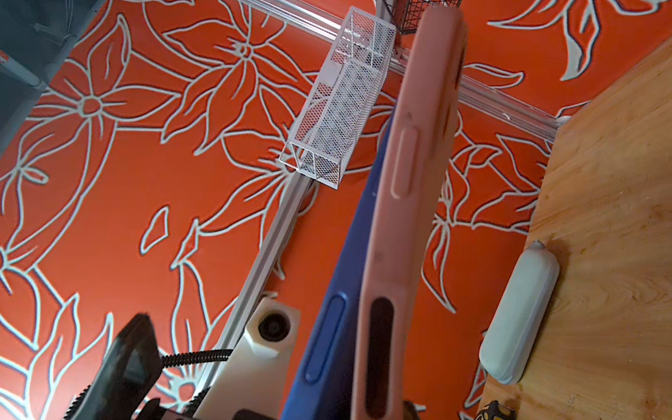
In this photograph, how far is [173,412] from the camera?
0.209 meters

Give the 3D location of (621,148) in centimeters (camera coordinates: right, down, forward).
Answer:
(37.6, -7.5, 43.8)

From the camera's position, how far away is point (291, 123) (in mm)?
749

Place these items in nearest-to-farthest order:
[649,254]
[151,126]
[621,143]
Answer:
[649,254] < [621,143] < [151,126]

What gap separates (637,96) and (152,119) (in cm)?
81.2

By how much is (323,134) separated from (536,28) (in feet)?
1.244

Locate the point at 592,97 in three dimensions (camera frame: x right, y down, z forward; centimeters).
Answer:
(46.6, -19.0, 60.9)

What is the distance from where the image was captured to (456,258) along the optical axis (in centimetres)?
68.5

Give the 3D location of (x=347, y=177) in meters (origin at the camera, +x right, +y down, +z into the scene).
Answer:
(0.027, -0.059, 0.723)

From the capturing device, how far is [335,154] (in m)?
0.623

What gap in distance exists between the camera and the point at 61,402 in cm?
64.9

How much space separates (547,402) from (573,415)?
0.050 metres

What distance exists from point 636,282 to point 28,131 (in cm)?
97.9

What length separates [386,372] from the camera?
6.7 centimetres

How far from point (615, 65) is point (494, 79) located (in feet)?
0.690

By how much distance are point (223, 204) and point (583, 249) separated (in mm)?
598

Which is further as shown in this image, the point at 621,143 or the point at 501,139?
the point at 501,139

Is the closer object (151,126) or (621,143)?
(621,143)

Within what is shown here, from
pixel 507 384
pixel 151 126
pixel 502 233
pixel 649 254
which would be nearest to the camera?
pixel 649 254

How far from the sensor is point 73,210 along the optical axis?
2.350 ft

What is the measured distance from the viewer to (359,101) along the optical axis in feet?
2.228

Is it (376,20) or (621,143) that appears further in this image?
(376,20)

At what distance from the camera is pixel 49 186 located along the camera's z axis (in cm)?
72.7
